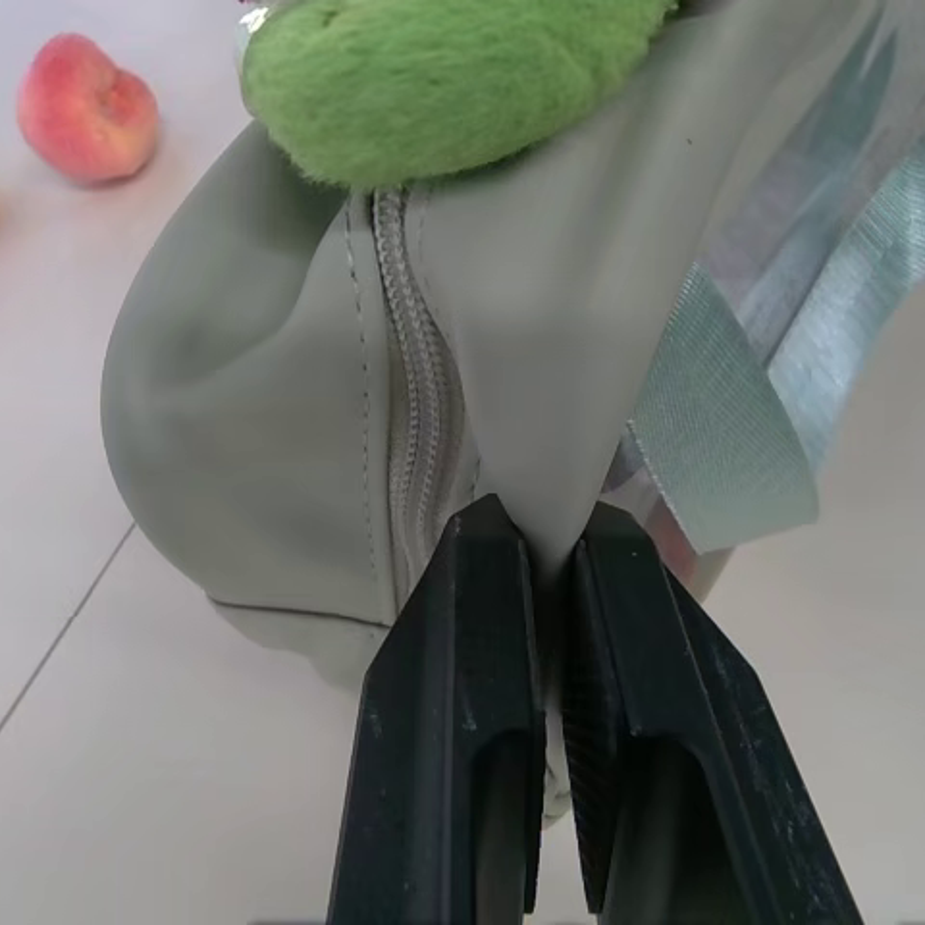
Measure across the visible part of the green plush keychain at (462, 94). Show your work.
Actual span ≈ 4.1 cm
Edge pixels: (243, 94), (611, 94)
Span in the image = 611 - 243 = 368 px
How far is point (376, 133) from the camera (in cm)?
7.8
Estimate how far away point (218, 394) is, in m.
0.102
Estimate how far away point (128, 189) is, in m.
0.364
